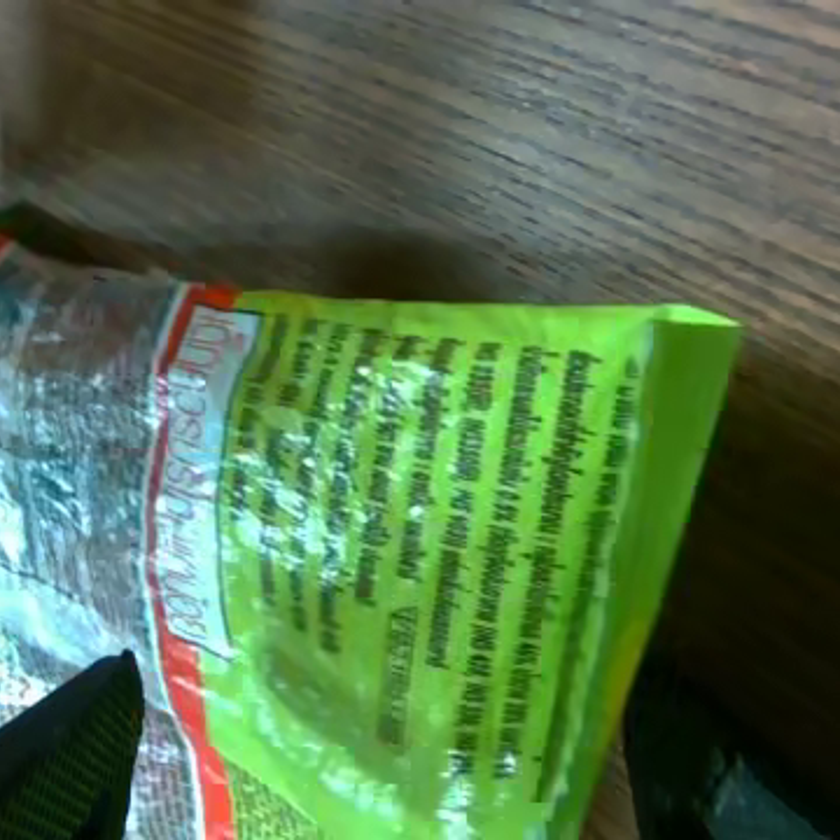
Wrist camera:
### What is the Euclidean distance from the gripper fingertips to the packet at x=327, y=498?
0.028m

